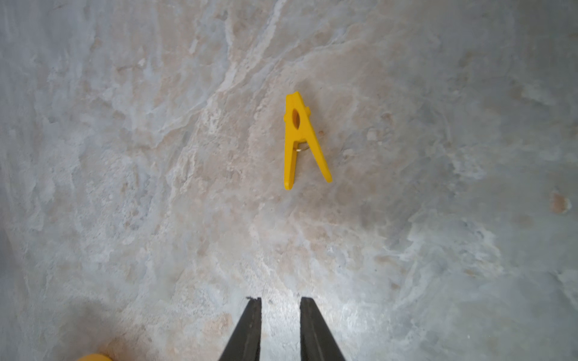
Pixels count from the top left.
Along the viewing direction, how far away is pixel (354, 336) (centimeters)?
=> 14.0cm
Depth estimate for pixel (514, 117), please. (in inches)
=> 4.0in
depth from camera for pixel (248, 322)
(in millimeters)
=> 77mm
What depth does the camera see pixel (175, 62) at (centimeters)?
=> 16.3cm
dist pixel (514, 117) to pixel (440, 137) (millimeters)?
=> 31mm
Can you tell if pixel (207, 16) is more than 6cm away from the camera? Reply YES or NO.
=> YES
